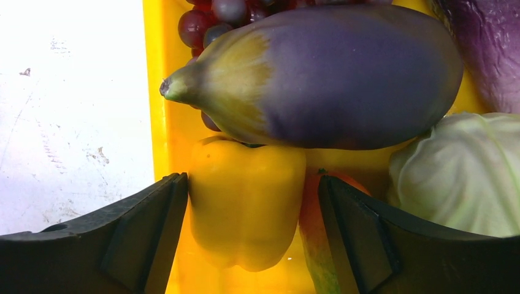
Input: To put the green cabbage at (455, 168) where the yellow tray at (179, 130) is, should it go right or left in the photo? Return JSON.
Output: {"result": "left"}
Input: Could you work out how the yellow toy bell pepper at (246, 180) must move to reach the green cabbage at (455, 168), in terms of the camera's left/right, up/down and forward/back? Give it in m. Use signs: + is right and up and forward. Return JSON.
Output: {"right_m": 0.095, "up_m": 0.007, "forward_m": -0.015}
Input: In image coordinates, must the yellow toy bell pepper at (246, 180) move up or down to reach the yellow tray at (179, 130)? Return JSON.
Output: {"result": "up"}
